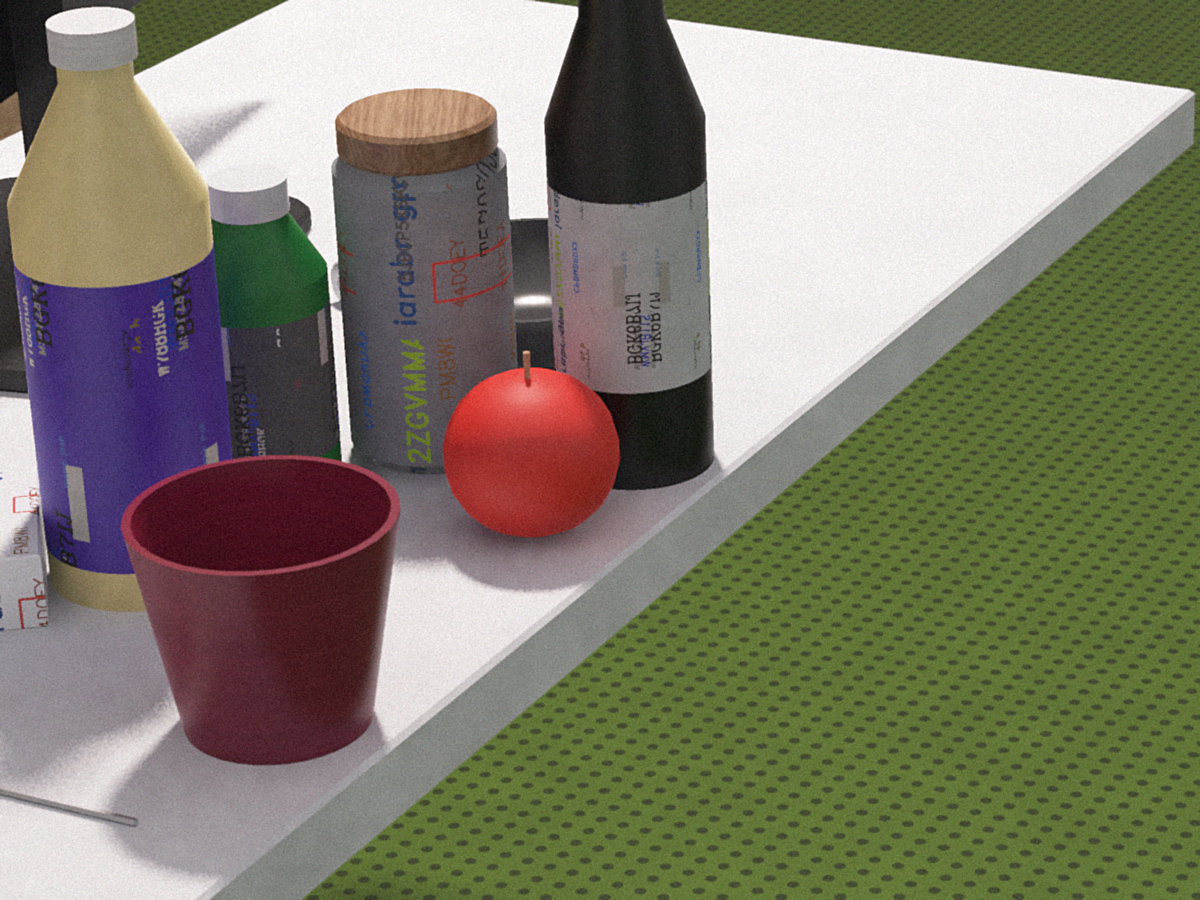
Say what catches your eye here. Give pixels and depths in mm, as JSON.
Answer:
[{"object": "bottle", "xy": [272, 319], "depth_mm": 1290}]

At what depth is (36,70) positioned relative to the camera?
57.29 inches

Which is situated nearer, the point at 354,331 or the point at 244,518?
the point at 244,518

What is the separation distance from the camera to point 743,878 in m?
2.252

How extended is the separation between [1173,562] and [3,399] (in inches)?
55.13

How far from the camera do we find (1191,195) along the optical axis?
3.354 m

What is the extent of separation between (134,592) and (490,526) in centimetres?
13.2

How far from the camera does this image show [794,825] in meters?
2.310

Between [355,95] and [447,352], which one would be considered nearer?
[447,352]

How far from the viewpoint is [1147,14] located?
3.876 meters

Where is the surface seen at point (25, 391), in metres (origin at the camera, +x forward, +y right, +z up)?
(1.423, -0.234, 0.024)

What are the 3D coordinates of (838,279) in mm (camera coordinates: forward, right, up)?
(1506, 103, 74)

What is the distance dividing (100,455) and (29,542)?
0.043 metres

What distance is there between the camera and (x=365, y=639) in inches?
44.52

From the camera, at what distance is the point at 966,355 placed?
3.019 meters

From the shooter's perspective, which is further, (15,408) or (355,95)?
(355,95)

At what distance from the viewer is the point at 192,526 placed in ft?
3.832

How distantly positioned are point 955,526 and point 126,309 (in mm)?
1584
